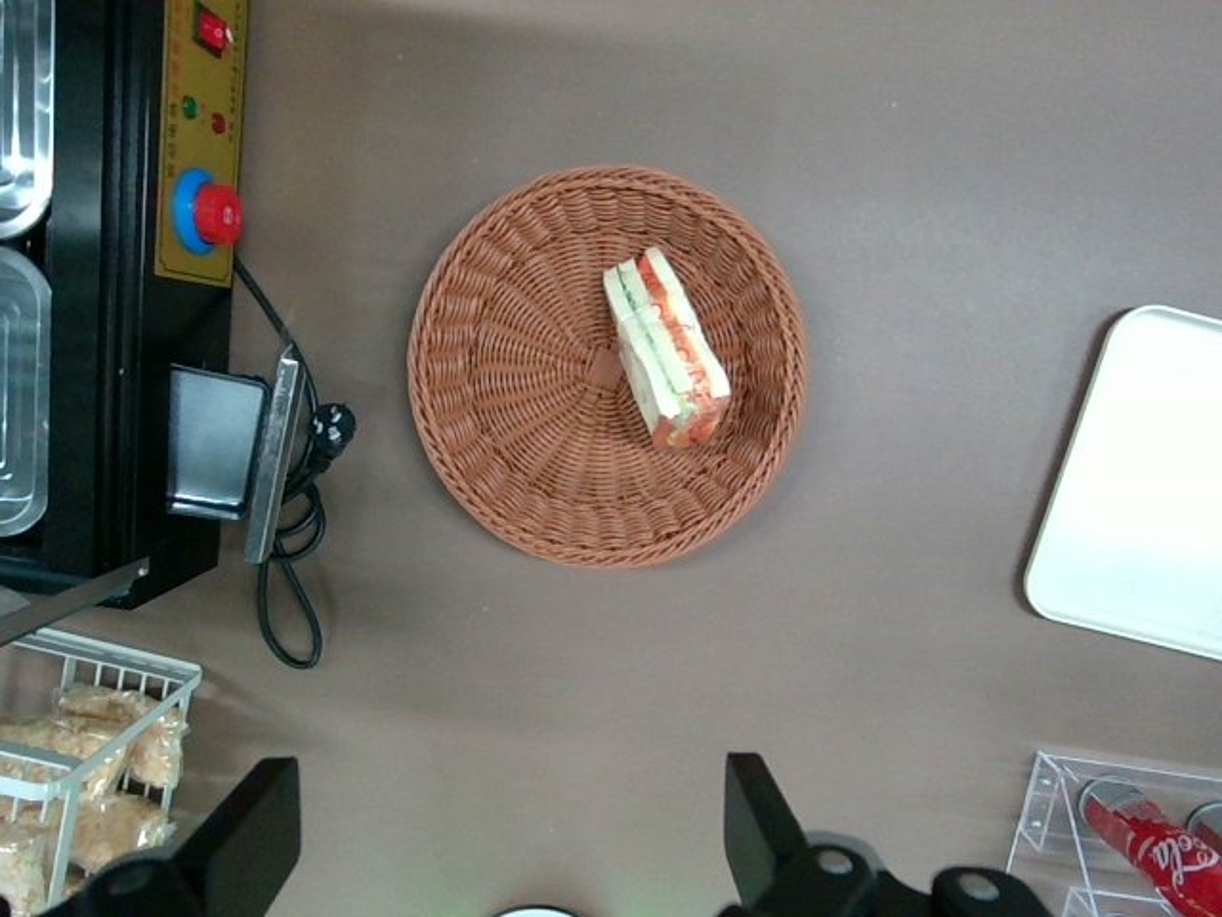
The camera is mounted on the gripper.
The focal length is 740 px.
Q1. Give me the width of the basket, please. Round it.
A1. Just about 29 cm.

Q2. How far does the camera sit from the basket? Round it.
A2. Somewhere near 58 cm.

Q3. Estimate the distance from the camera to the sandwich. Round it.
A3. Its depth is about 49 cm.

